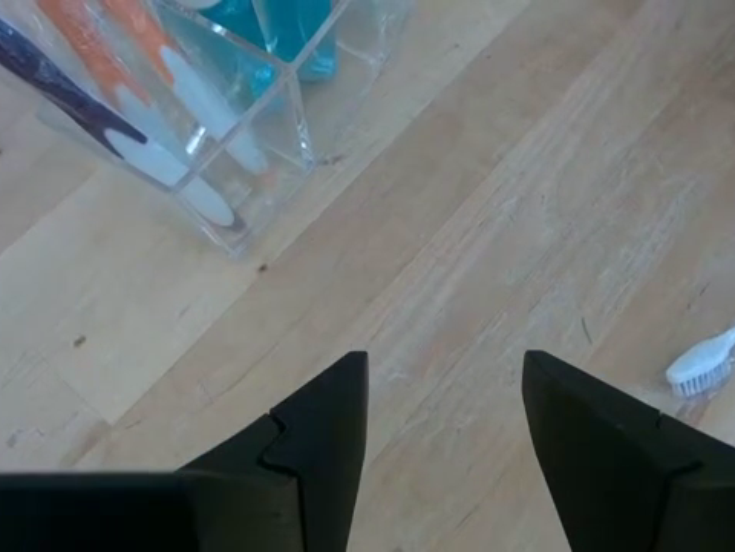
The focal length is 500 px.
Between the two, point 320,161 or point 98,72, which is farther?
point 320,161

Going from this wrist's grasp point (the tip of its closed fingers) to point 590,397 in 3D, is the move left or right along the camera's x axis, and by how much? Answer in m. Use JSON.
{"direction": "right", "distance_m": 0.020}

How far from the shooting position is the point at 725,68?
26.2 cm

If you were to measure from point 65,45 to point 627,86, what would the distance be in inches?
10.05

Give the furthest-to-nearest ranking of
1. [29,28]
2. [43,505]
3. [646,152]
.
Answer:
[646,152] → [29,28] → [43,505]

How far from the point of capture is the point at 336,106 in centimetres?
25.2

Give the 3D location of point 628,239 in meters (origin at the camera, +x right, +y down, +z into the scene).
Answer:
(0.130, -0.018, 0.238)

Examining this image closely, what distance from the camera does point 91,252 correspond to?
0.762ft

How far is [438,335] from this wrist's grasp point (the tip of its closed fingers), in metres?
0.12

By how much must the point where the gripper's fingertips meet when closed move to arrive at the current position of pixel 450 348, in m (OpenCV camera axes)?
(0.021, 0.013, 0.116)

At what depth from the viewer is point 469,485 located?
0.21m

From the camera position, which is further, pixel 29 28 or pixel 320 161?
pixel 320 161

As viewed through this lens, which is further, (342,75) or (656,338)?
(342,75)

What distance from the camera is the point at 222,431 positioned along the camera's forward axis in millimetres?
214

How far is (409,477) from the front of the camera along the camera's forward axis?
211 mm

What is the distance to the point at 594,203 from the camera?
24.2 centimetres

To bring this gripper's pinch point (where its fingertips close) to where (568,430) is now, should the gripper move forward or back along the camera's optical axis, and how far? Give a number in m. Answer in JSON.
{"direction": "back", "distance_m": 0.027}

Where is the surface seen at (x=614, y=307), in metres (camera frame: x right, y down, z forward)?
(0.118, 0.015, 0.230)

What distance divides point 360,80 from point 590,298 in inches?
6.22

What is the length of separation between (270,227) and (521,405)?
0.463 ft

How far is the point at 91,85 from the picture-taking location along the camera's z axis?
166 mm

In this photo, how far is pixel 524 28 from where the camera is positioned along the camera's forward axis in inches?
10.44

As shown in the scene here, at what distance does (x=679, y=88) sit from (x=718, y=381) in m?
0.16

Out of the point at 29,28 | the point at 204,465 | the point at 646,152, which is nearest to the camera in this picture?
the point at 204,465

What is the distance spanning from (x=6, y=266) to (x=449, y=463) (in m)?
0.21

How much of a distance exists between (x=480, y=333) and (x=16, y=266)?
0.694 ft

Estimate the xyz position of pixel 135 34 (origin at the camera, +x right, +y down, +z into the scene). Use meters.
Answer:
(-0.078, -0.081, 0.172)
